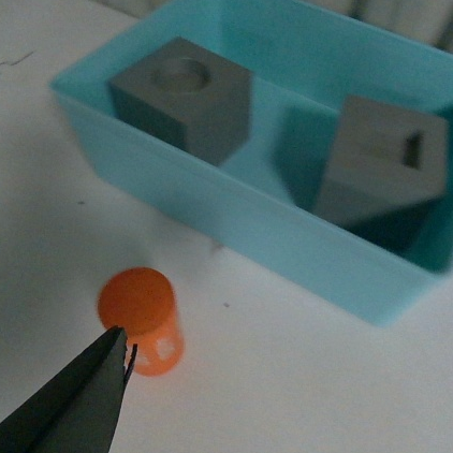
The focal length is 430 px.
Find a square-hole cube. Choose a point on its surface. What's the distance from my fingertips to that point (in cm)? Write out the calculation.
Where the fingertips would meet: at (281, 329), depth: about 10.0 cm
Square-hole cube: at (185, 95), depth: about 35.2 cm
Ahead = object depth - fingertip depth = 35.2 - 10.0 = 25.2 cm
Right of the fingertips: about -6.0 cm
Down from the fingertips: about -13.7 cm
Total distance = sqrt(ahead^2 + right^2 + down^2) = sqrt(25.2^2 + (-6.0)^2 + (-13.7)^2) = 29.3 cm
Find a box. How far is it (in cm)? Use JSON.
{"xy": [310, 56], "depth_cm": 44.4}
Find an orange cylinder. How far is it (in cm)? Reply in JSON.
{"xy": [136, 301], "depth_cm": 25.1}
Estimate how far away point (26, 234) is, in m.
0.367
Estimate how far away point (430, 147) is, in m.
0.337
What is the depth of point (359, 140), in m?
0.336
